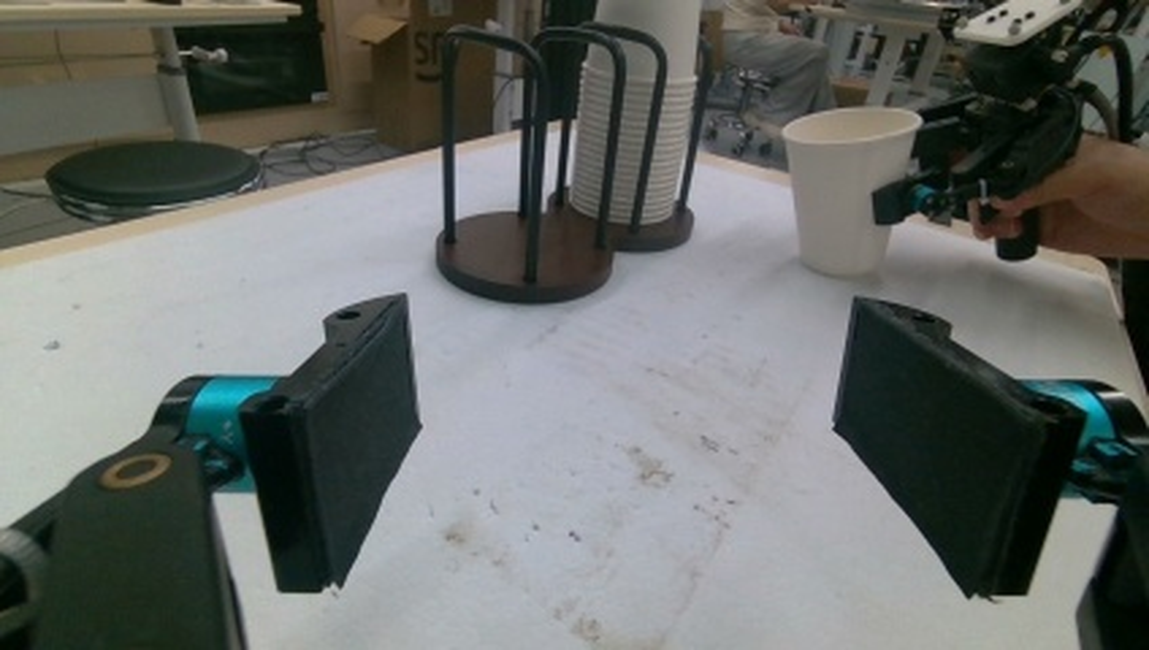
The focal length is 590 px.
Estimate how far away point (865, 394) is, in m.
0.098
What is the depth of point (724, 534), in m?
0.202
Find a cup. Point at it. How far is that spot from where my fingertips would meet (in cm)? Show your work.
Where the fingertips would meet: pixel (625, 363), depth ≈ 11.4 cm
Cup: pixel (868, 158), depth ≈ 34.1 cm
Forward = object depth − fingertip depth = 34.1 − 11.4 = 22.7 cm
Right of the fingertips ≈ 16.1 cm
Down from the fingertips ≈ -10.5 cm
Distance = √(forward² + right² + down²) = √(22.7² + 16.1² + (-10.5)²) = 29.7 cm
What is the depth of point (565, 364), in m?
0.279
